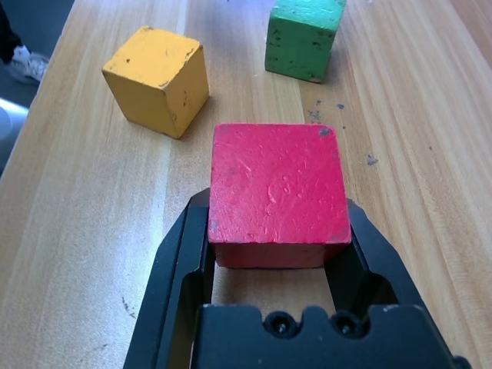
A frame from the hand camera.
Q1. Judging by the photo, is the yellow block near (x=156, y=74) more to the left or more to the right than the green block near (x=303, y=26)?
A1. Left

Q2. Along the horizontal axis of the image, is the yellow block near (x=156, y=74) left or right of the red block near (x=279, y=213)?
A2. Left

Q3. i need to know: does the red block near (x=279, y=213) go farther from the camera or closer to the camera when it's moved to the green block near (x=303, y=26)?
A3. Farther

Q4. would the yellow block near (x=156, y=74) travel farther from the camera or closer to it on its way to the red block near (x=279, y=213)?
A4. Closer

Q5. Toward the green block near (x=303, y=26) in the image: is the red block near (x=279, y=213) moved up or down?
A5. Up

